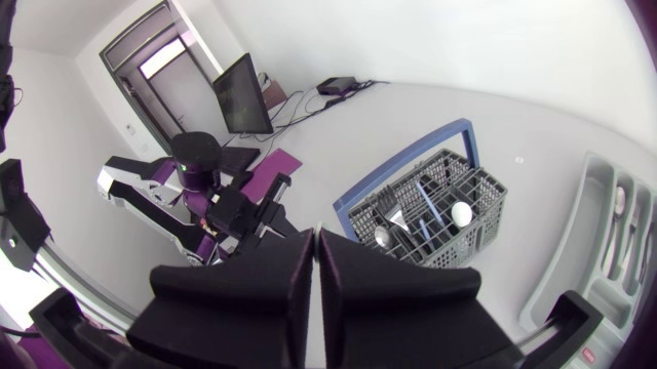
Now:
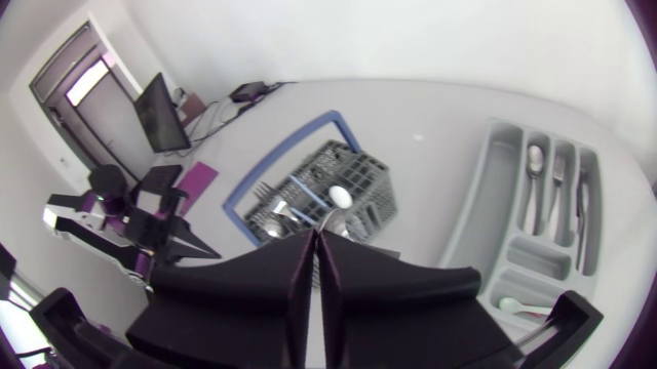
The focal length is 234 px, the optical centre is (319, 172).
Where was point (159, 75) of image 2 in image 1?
[247, 56]
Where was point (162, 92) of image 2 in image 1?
[249, 73]
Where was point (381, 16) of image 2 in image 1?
[485, 26]
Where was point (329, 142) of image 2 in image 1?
[443, 151]
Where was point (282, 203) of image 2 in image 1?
[400, 211]
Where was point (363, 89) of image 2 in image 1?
[462, 100]
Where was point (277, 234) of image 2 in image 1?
[383, 242]
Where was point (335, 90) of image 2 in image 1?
[432, 97]
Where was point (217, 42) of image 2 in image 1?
[306, 32]
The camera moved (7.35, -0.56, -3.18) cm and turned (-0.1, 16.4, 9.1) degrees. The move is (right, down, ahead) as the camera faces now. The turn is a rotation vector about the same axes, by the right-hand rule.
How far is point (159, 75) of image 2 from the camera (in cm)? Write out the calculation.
In image 1: (247, 56)
Lens distortion: too large to triangulate
Depth: about 77.1 cm
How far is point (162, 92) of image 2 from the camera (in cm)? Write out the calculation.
In image 1: (249, 73)
Lens distortion: too large to triangulate
Depth: about 82.2 cm
